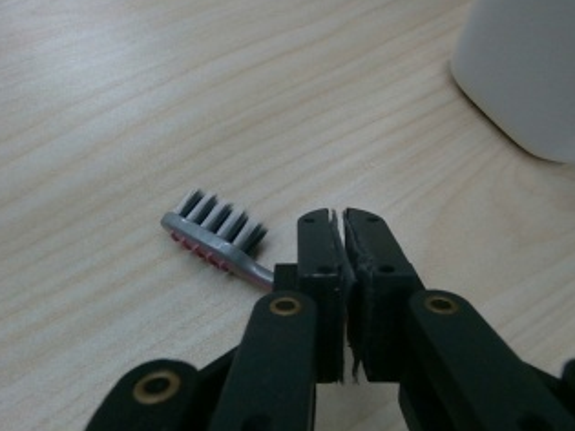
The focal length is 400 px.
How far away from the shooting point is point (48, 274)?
0.124 metres

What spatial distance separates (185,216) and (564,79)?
4.93 inches

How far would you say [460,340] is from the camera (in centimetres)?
6.0

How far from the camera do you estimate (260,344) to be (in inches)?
2.43

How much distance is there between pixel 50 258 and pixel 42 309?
0.052 ft

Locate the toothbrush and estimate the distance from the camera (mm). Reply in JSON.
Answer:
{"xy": [216, 238], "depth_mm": 118}

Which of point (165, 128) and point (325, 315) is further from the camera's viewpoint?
point (165, 128)

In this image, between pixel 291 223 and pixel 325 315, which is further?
pixel 291 223

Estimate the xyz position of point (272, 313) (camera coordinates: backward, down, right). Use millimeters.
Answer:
(-69, 17, -2)

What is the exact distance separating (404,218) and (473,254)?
2.5cm

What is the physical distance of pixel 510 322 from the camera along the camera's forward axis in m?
0.118

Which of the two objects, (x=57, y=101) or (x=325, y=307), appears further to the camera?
(x=57, y=101)

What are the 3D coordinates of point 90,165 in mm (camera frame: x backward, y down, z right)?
(-141, -18, -69)

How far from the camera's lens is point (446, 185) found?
0.452 feet

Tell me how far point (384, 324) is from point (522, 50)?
4.17 inches

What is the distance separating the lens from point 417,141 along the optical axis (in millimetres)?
146

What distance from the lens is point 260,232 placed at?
0.123 metres

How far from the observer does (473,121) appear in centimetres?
15.0
